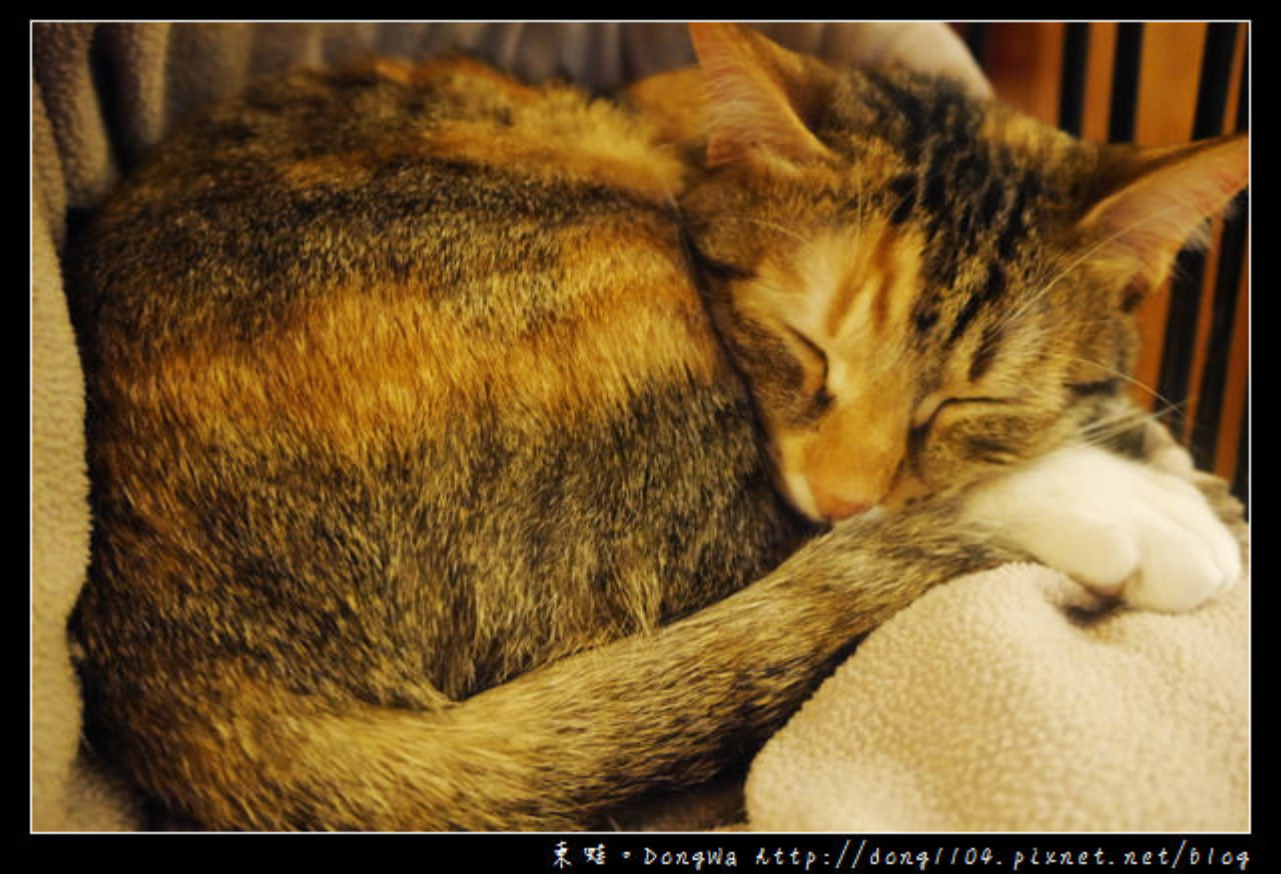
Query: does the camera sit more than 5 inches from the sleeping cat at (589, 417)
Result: Yes.
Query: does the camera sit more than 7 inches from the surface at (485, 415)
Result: Yes.
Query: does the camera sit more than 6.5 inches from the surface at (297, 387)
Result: Yes.
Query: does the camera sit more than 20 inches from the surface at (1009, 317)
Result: No.
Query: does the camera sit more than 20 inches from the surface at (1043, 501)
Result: No.
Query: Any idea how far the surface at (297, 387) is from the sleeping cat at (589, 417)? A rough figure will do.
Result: It comes to 3 inches.
